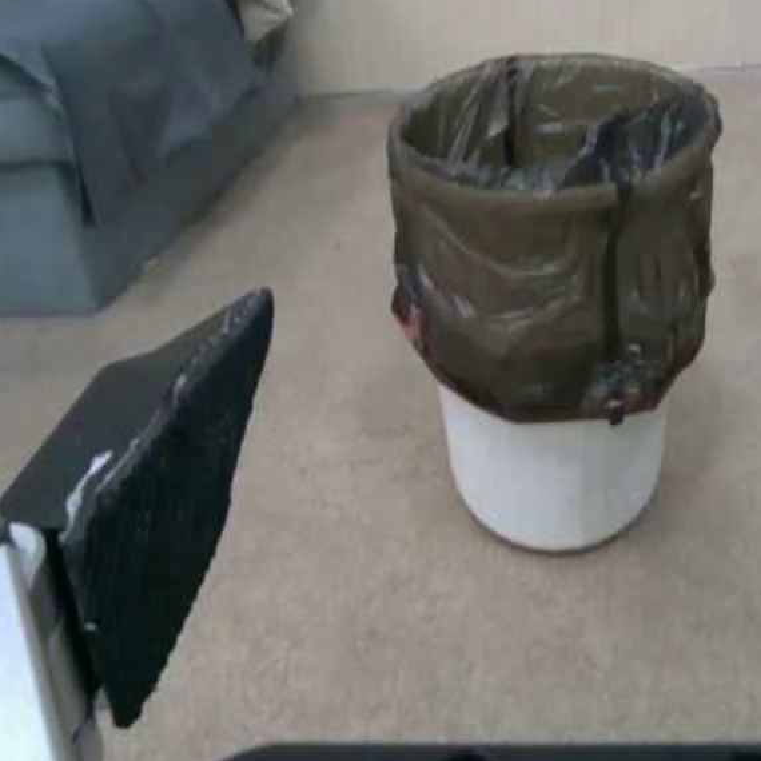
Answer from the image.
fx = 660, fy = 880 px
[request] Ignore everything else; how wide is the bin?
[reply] about 23.9 centimetres
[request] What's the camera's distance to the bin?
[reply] about 41.4 centimetres
